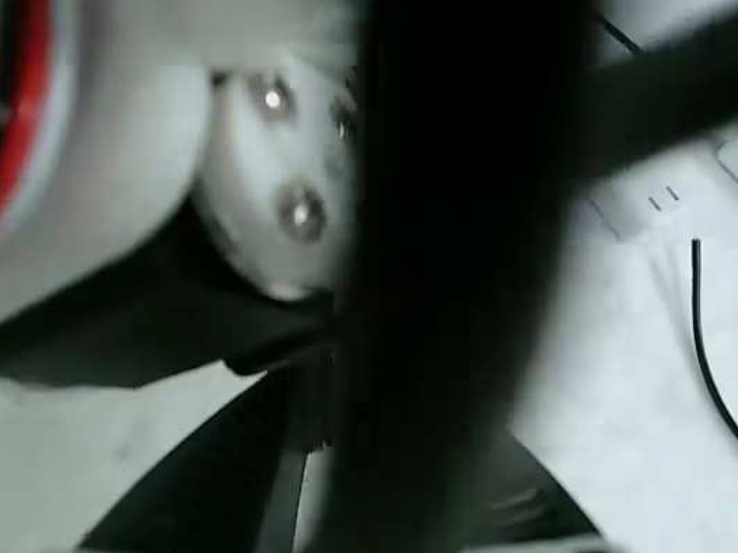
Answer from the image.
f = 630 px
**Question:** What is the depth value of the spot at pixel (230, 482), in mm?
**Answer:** 95 mm

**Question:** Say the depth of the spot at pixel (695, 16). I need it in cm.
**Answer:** 35.7 cm

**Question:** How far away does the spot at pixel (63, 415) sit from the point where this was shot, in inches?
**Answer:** 8.4 in

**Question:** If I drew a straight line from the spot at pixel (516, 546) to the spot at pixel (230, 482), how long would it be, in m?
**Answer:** 0.042 m

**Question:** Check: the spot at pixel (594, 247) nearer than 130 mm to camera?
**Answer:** no

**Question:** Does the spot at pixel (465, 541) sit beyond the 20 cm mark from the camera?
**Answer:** no

